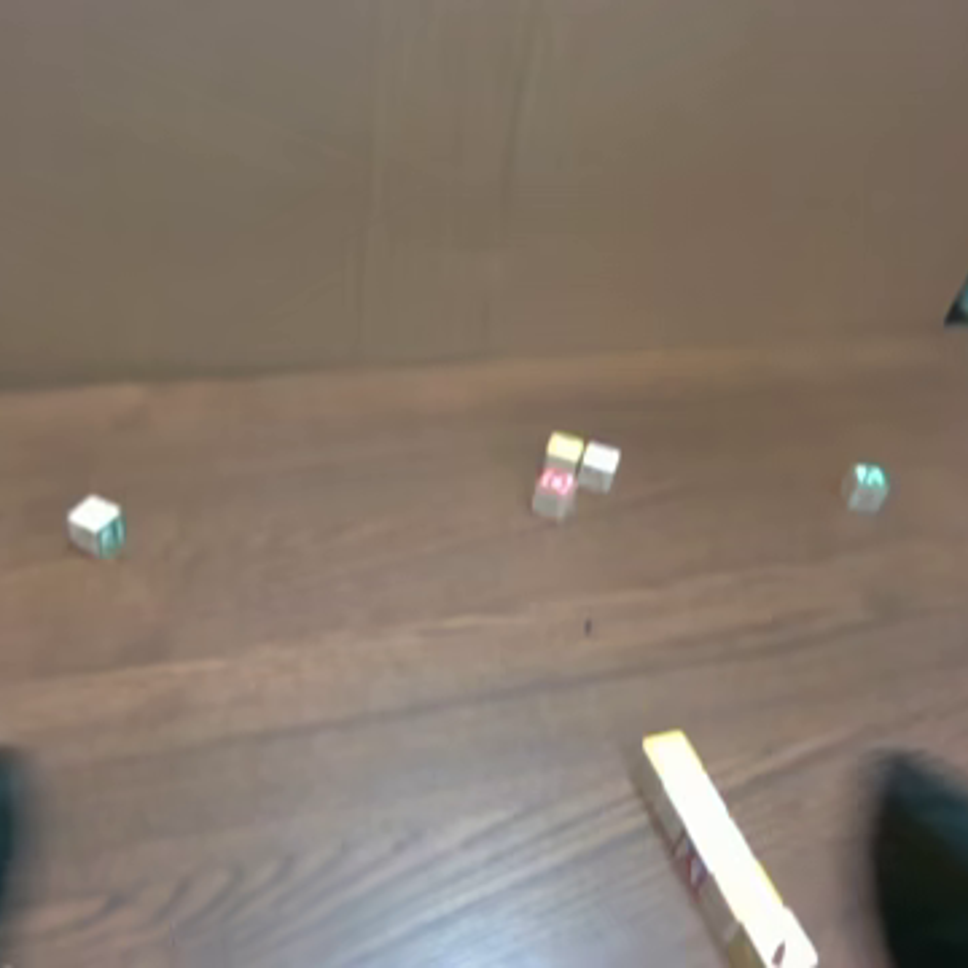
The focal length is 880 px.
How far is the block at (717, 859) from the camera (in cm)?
51.8
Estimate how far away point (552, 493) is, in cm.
76.9
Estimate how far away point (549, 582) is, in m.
0.718
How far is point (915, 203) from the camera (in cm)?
101.9
